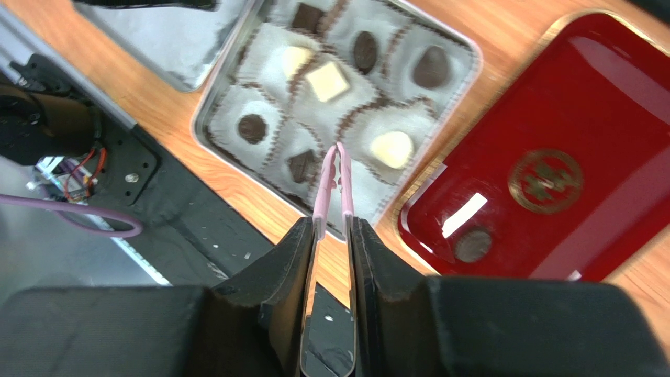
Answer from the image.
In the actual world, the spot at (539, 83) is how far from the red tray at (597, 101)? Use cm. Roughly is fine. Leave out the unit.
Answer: 5
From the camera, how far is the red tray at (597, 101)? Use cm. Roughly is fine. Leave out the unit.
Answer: 27
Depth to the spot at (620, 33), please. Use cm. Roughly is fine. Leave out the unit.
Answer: 26
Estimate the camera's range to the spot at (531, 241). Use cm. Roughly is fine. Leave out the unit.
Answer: 29
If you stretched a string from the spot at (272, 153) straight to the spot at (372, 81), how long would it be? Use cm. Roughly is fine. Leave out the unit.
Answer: 11
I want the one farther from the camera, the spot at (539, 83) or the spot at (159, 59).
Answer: spot at (159, 59)
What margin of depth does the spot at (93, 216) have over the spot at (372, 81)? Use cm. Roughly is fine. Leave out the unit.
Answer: 10
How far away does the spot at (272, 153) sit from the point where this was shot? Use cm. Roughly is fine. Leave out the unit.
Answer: 31
